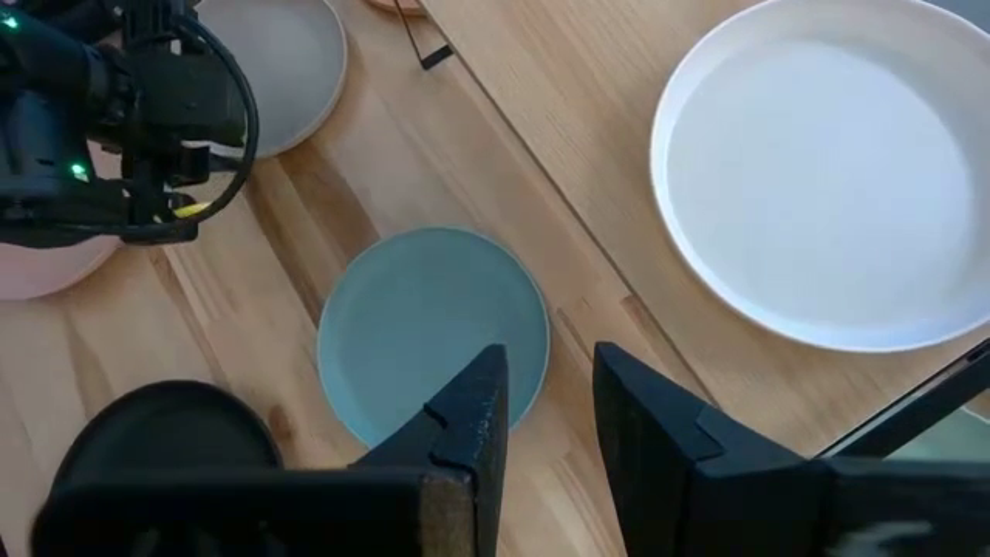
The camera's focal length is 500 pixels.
To be placed on the grey-blue plate at (435, 296), does the white plate at (820, 149) have to go down or up in the frame? Answer in JSON.
Answer: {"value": "down"}
Depth from the camera, the grey-blue plate at (435, 296) as reference: is the white plate at (820, 149) farther or closer? Answer in JSON.
Answer: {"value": "closer"}
Which way must the grey-blue plate at (435, 296) move to reach the white plate at (820, 149), left or right? Answer in JSON.
Answer: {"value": "right"}
